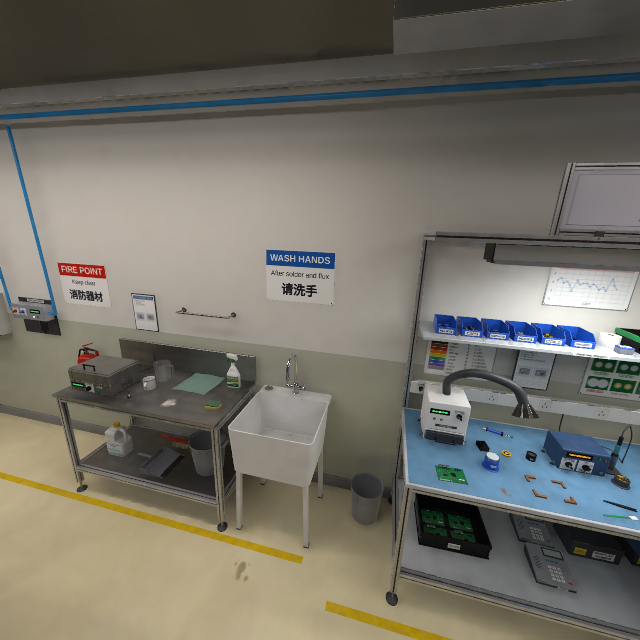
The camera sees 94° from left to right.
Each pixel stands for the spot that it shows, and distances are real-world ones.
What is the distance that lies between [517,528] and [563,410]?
2.665ft

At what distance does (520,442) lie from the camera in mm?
1802

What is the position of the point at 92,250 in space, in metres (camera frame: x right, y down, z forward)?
(-1.889, -0.577, 2.467)

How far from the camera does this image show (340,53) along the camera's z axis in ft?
5.578

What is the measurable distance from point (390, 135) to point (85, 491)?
3.427 m

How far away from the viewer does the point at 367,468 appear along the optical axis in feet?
7.896

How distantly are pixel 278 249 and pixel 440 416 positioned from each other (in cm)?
149.8

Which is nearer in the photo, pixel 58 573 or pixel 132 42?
pixel 58 573

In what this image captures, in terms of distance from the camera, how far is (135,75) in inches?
78.88

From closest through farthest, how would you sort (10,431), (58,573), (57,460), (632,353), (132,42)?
(632,353), (58,573), (132,42), (57,460), (10,431)

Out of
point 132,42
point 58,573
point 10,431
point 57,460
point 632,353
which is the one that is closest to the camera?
point 632,353

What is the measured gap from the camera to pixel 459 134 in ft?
5.483

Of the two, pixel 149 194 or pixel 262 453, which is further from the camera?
pixel 149 194

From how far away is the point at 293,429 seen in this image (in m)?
2.308

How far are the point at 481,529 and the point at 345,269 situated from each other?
1.870 metres

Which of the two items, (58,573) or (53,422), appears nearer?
(58,573)

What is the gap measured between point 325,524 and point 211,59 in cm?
323.9

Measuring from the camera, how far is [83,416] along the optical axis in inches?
119.82

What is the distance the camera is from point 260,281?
2.190 m

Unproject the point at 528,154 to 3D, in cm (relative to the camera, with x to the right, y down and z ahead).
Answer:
(113.8, -90.4, 162.3)

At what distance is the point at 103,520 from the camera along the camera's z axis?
2155 mm

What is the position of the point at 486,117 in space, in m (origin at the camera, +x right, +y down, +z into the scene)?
(0.909, -1.106, 1.622)

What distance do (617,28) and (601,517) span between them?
1.900m
